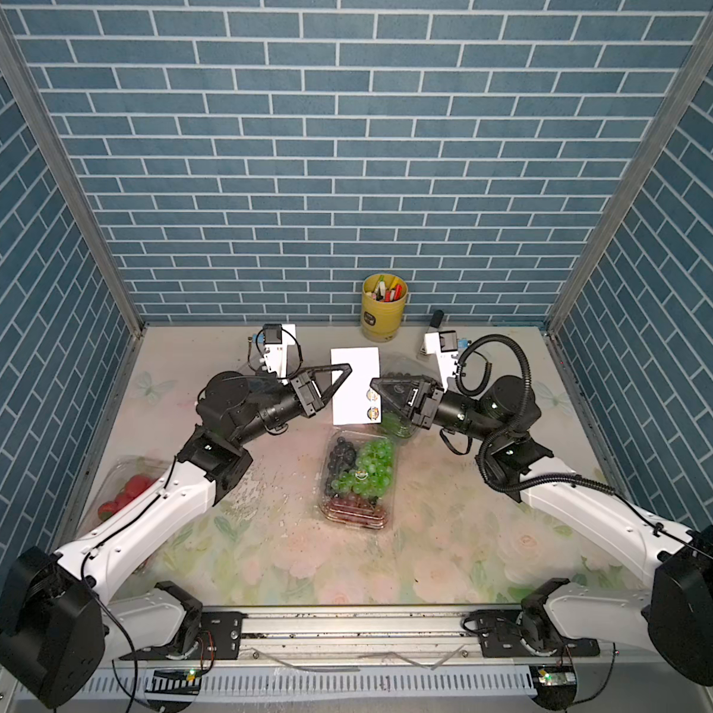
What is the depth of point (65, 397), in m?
0.937
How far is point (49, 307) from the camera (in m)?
0.883
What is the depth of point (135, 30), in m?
0.742
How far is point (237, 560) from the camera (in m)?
0.837
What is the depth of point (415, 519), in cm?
89.2
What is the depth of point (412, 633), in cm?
76.7
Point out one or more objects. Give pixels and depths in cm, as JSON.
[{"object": "clear box of mixed grapes", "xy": [359, 468], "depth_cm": 87.2}, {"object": "yellow pen cup", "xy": [383, 301], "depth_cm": 109.4}]
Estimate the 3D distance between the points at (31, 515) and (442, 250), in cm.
105.6
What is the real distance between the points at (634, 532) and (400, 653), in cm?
46.7
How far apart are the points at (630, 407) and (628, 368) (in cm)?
8.5
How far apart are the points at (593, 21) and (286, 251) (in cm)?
71.9
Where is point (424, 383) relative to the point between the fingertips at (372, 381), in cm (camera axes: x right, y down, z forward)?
7.4, 0.2, -3.1
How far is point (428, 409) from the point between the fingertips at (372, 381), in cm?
10.1
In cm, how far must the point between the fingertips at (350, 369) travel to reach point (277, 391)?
12.1
